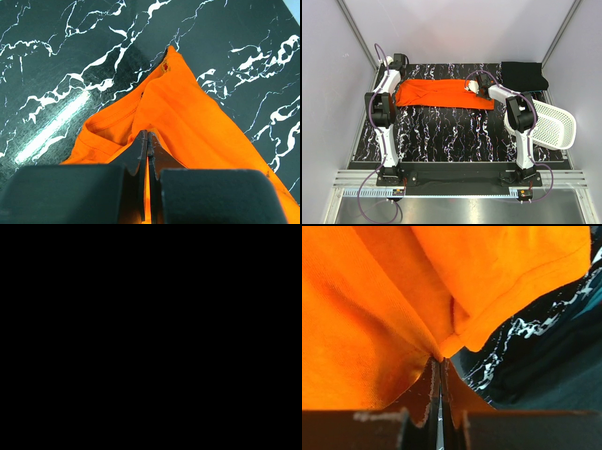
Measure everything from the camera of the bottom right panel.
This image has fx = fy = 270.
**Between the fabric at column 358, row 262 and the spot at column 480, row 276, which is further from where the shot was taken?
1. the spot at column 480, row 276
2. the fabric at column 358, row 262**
1

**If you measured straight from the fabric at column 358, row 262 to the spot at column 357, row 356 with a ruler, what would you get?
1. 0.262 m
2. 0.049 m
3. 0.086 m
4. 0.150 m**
2

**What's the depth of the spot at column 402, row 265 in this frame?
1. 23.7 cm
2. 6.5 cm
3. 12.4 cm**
3

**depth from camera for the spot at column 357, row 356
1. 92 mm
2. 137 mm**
2

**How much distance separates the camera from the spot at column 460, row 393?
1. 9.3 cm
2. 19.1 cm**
1

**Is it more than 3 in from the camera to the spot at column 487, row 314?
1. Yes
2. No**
1

